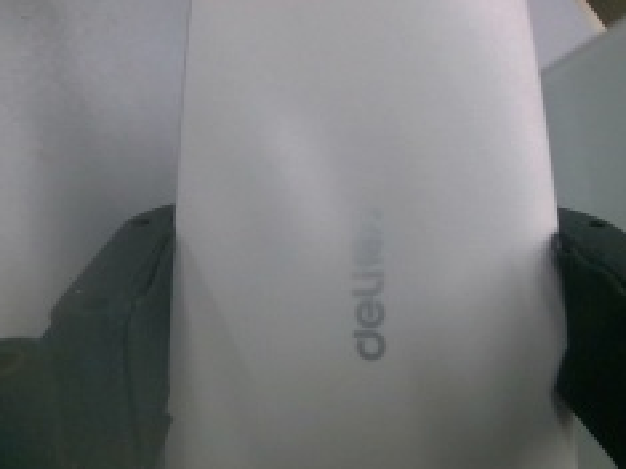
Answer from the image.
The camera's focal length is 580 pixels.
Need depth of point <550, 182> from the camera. 8.3 cm
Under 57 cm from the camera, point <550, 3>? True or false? true
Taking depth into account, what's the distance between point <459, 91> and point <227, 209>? 3.8 cm
